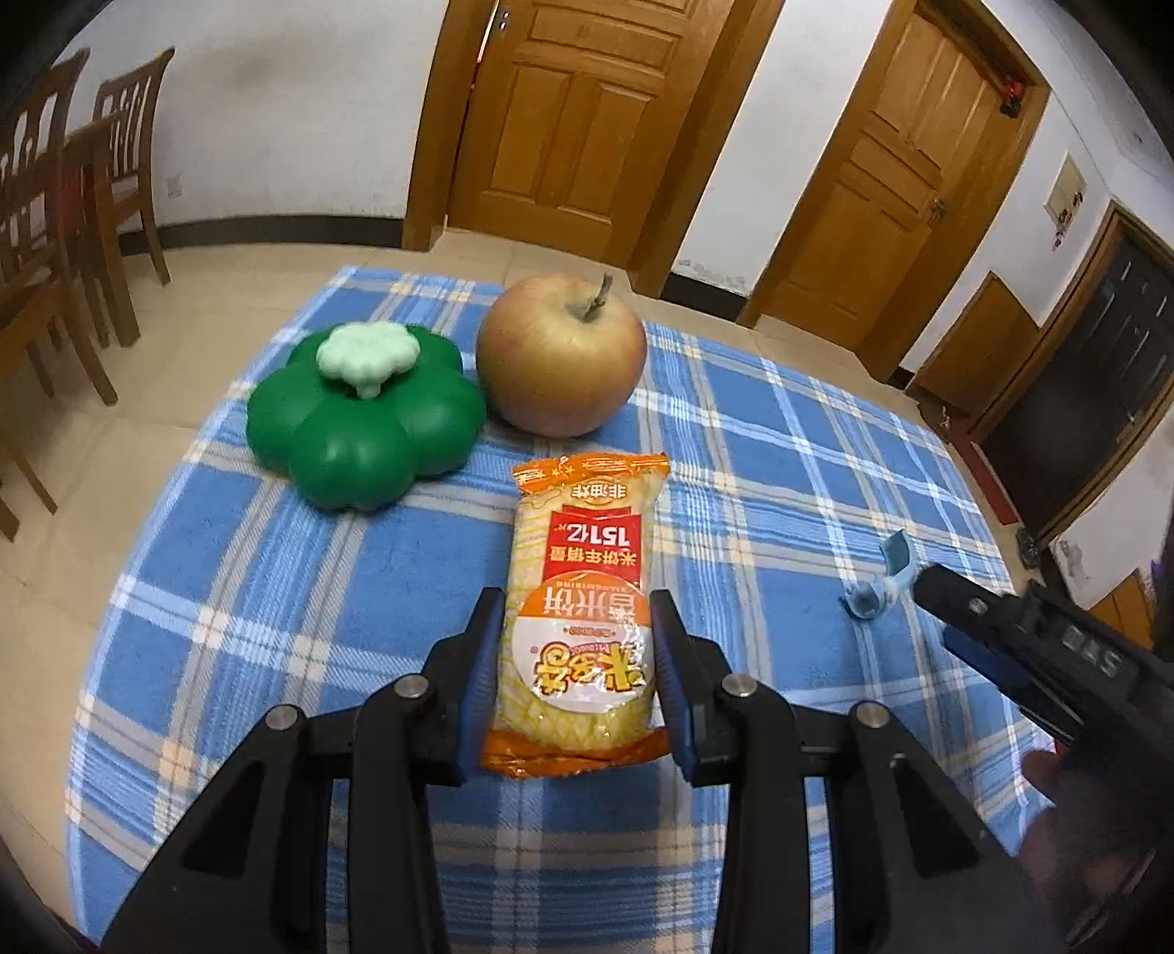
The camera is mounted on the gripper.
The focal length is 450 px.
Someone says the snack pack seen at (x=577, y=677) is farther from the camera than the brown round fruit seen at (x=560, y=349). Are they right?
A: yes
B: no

B: no

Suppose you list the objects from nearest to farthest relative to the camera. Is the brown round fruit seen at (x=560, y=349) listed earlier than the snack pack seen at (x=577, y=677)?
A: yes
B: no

B: no

